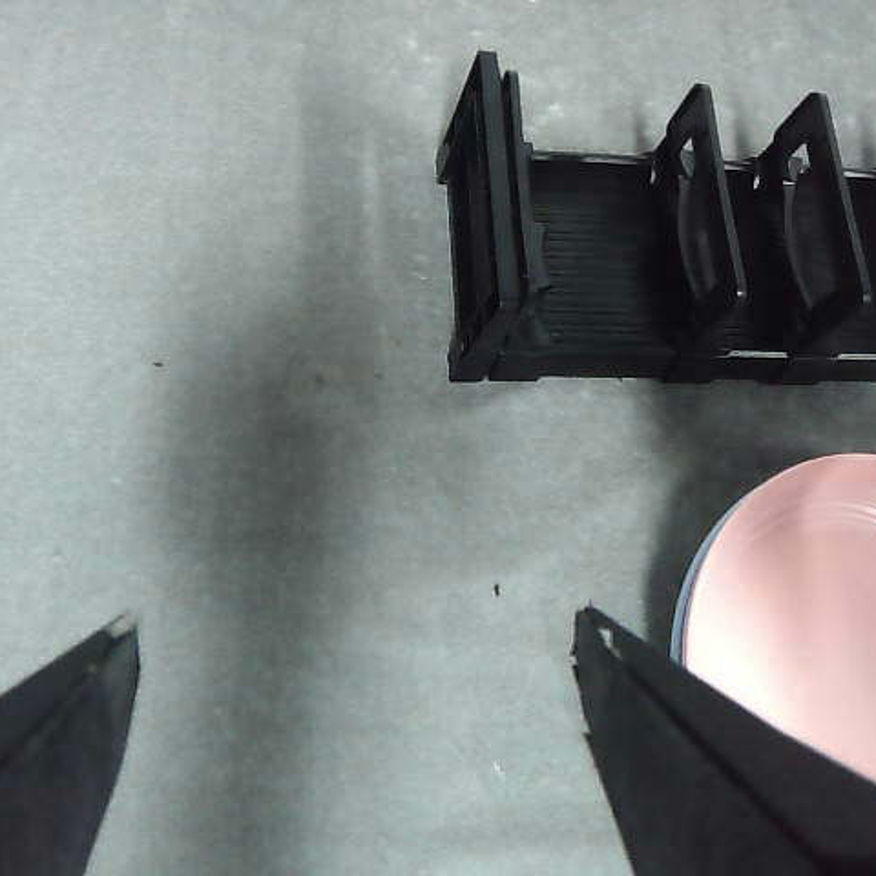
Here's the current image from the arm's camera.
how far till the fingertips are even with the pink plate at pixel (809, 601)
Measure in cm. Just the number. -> 22.5
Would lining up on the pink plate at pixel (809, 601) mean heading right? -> Yes.
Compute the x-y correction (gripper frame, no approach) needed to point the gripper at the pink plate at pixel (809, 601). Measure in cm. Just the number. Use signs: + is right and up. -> [20.4, -13.1]
